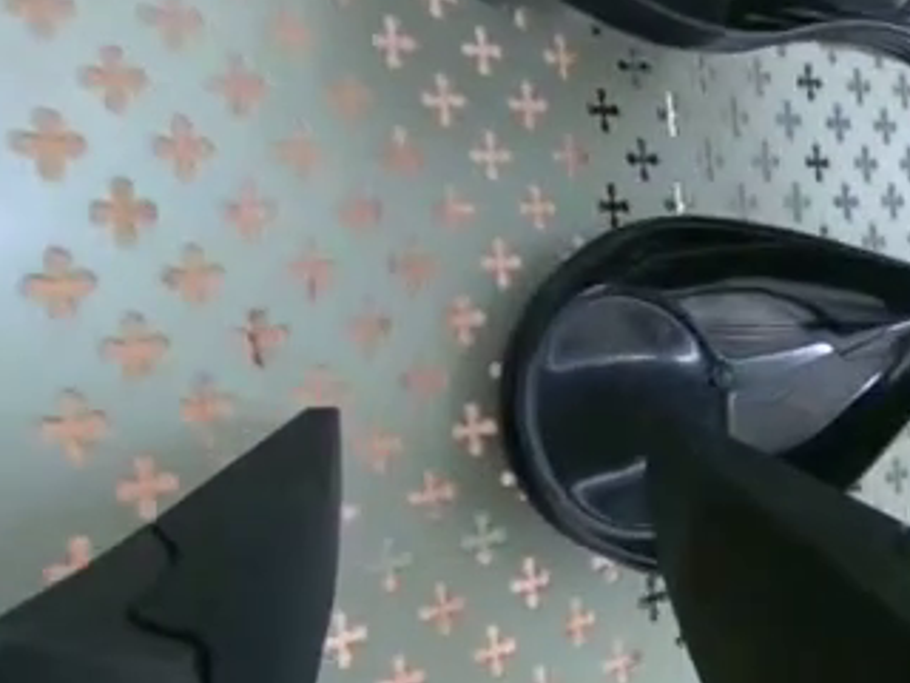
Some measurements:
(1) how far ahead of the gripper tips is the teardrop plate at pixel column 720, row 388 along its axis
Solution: Around 3 centimetres to go.
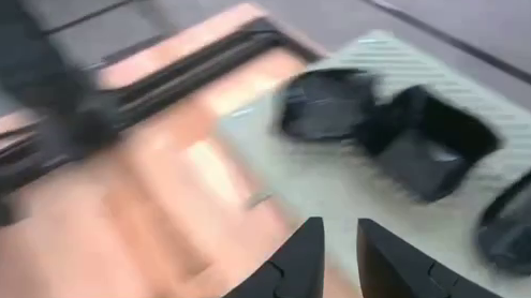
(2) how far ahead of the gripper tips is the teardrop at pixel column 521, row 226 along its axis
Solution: Around 11 centimetres to go.
